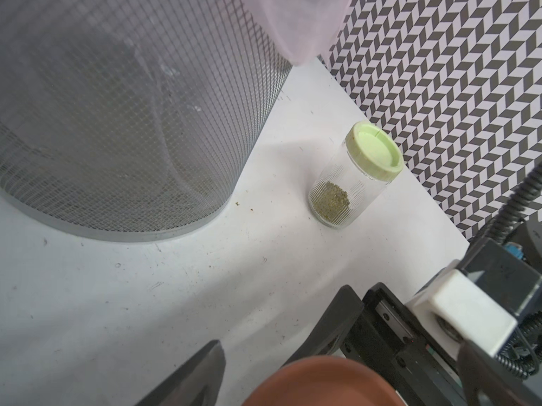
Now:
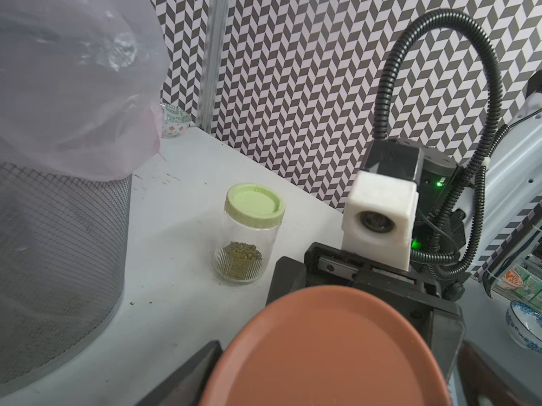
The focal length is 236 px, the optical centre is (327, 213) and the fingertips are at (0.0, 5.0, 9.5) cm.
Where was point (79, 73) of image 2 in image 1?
out of view
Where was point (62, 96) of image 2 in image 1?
out of view
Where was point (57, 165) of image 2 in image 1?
[269, 14]
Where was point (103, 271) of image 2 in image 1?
[236, 162]
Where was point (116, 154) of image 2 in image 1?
[311, 25]
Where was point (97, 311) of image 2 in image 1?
[217, 199]
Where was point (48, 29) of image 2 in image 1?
out of view
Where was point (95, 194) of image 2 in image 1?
[266, 75]
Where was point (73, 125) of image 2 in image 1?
out of view
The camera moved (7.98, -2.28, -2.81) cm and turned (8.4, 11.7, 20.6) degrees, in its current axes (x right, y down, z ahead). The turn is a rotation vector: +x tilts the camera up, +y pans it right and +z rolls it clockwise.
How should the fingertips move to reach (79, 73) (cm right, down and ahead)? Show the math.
In image 1: out of view, so can't triangulate
Depth ≈ 11.1 cm
Right of the camera ≈ -11.7 cm
Down from the camera ≈ -6.2 cm
Offset = (right, down, depth) − fingertips = (-11.7, -6.2, 11.1) − (0.0, 5.0, 9.5) = (-11.7, -11.2, 1.6) cm
Is that point where the fingertips would close? no
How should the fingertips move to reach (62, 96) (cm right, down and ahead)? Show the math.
In image 1: out of view, so can't triangulate
Depth ≈ 11.0 cm
Right of the camera ≈ -12.4 cm
Down from the camera ≈ -5.1 cm
Offset = (right, down, depth) − fingertips = (-12.4, -5.1, 11.0) − (0.0, 5.0, 9.5) = (-12.4, -10.1, 1.5) cm
Is that point where the fingertips would close? no
